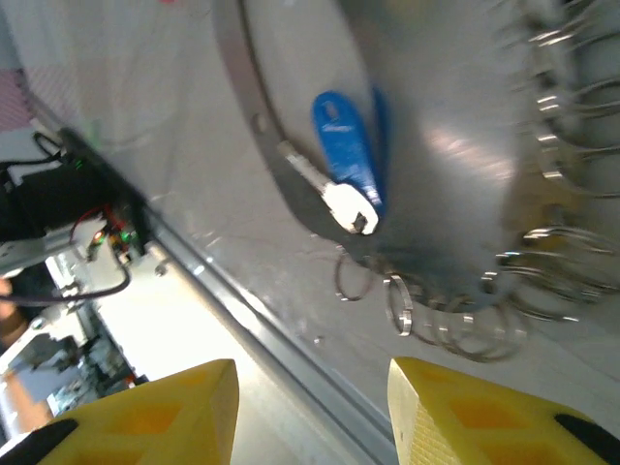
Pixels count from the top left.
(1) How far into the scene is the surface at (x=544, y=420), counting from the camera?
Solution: Approx. 6.1 cm
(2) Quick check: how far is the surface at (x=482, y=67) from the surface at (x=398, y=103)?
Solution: Approx. 2.6 cm
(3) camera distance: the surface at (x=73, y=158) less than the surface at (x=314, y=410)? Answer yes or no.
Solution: No
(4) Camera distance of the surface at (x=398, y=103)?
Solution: Approx. 11.2 cm
